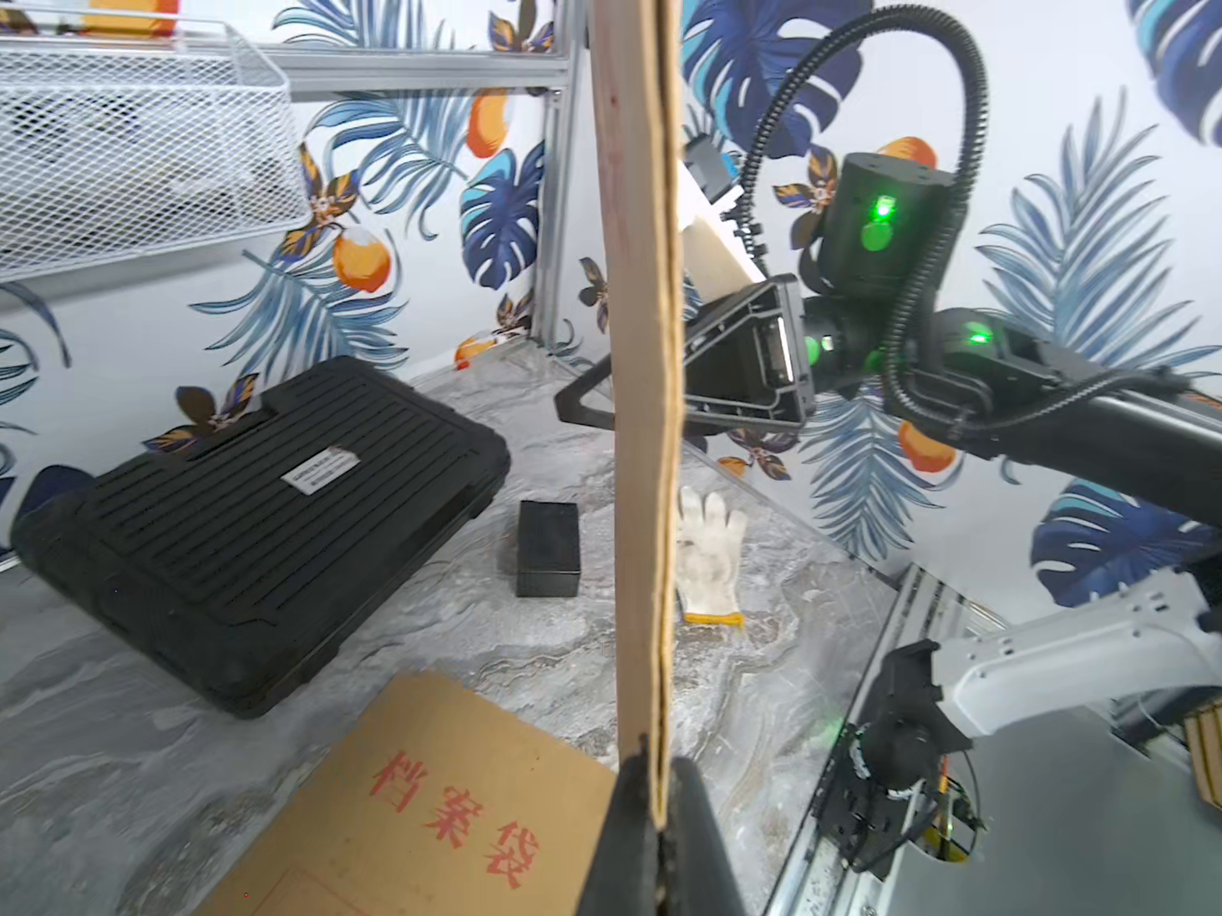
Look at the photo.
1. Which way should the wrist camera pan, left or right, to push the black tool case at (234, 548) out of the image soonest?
Right
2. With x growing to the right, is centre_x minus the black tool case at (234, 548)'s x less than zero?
No
